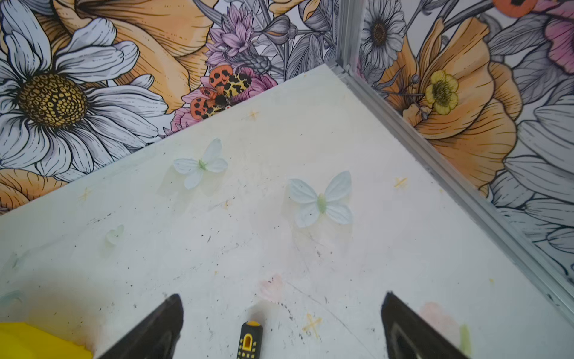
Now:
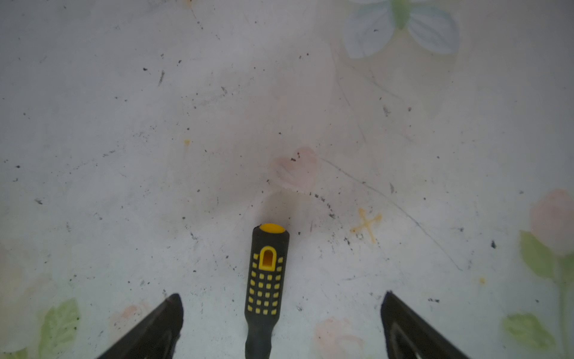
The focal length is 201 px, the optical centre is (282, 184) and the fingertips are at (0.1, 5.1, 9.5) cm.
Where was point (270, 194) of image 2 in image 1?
[255, 303]
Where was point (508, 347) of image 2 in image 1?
out of view
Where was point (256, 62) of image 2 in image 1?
[253, 230]
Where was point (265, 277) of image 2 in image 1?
[245, 355]
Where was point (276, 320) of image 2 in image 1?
out of view
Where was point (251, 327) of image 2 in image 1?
out of view
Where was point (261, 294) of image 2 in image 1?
out of view
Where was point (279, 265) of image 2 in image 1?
[253, 347]
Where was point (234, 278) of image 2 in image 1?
out of view
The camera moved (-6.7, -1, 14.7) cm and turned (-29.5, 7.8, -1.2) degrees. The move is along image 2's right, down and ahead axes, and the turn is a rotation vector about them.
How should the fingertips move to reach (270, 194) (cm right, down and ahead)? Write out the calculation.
Same point in image 1: (255, 303)
Lens distortion: small
With the camera's turn undone = (255, 303) rotated by (29.5, -7.8, 1.2) degrees = (231, 188)
Parallax in x = 231 − 270 = -39 px
Pixels from centre = 231 − 282 = -51 px
Depth = (focal length × move right − pixels from centre × move ahead) ÷ parallax = (201 × (-6.7) − (-51) × 14.7) ÷ (-39) = (-1346.7 − (-749.7)) ÷ (-39) = -597 ÷ (-39) = 15.3 cm
Right of the camera = (x − centre x) × depth ÷ focal length = (270 − 282) × 15.3 ÷ 201 = -0.9 cm
Down from the camera = (y − centre y) × depth ÷ focal length = (194 − 184) × 15.3 ÷ 201 = 0.8 cm
From the fingertips = (right, down, depth) − fingertips = (-0.9, 0.8, 15.3) − (0.1, 5.1, 9.5) = (-1.0, -4.3, 5.8) cm
Would the fingertips close on that exact spot? no
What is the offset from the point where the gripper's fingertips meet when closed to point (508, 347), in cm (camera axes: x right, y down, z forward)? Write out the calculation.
Same point in image 1: out of view, so can't triangulate
Depth ≈ 15.3 cm
Right of the camera ≈ 17.3 cm
Down from the camera ≈ 11.6 cm
From the fingertips = (right, down, depth) − fingertips = (17.3, 11.6, 15.3) − (0.1, 5.1, 9.5) = (17.2, 6.5, 5.8) cm
Would the fingertips close on that exact spot? no
